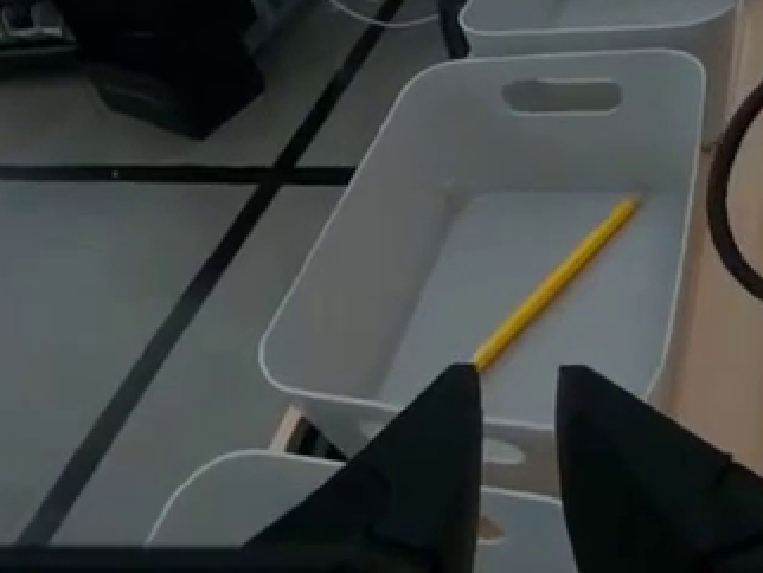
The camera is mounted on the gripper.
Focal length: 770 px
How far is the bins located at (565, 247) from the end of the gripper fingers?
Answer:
That's about 27.0cm.
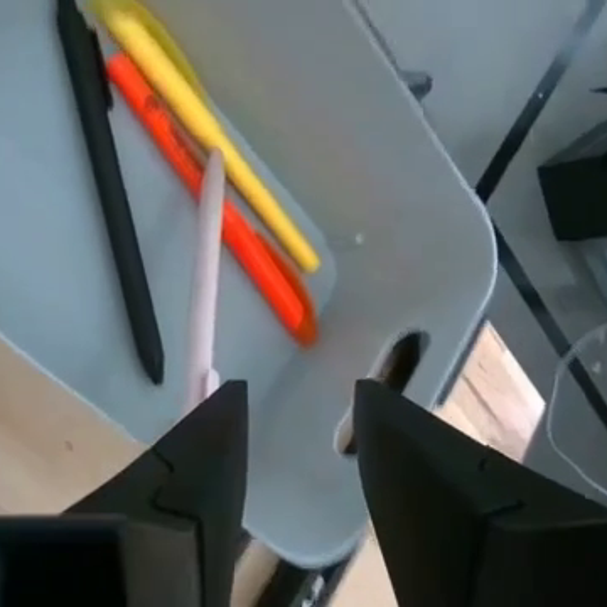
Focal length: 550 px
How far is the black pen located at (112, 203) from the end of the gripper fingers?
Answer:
That's about 12.3cm.
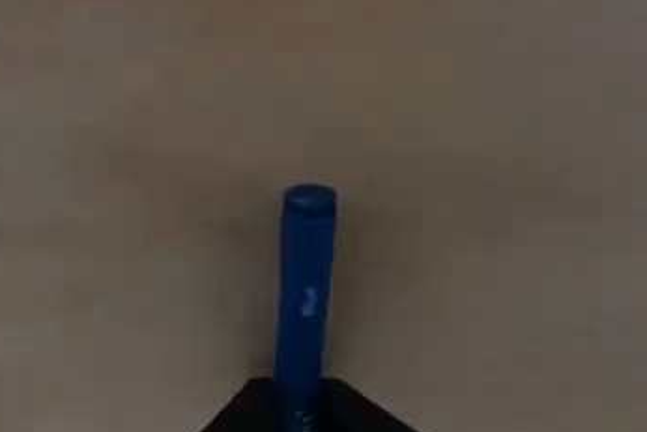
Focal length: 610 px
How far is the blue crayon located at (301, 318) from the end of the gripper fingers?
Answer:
That's about 2.2cm.
